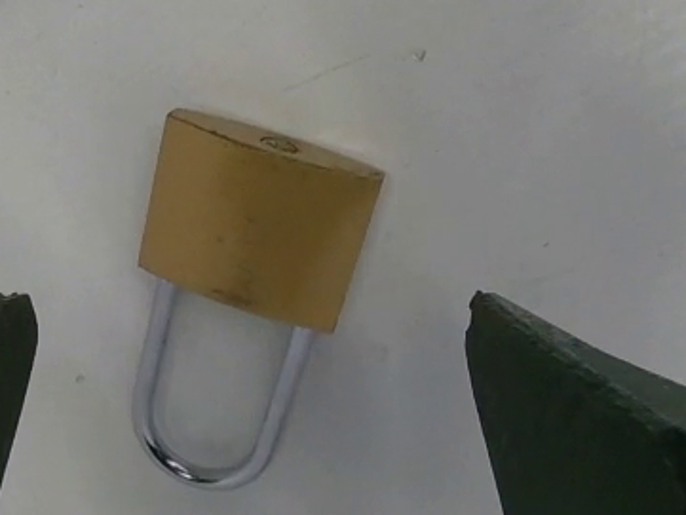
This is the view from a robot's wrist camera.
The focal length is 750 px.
the worktop near (628, 6) distance from viewpoint - 0.173 m
the spot at pixel (94, 388) distance from viewpoint - 0.234 m
the spot at pixel (40, 500) distance from viewpoint - 0.256 m
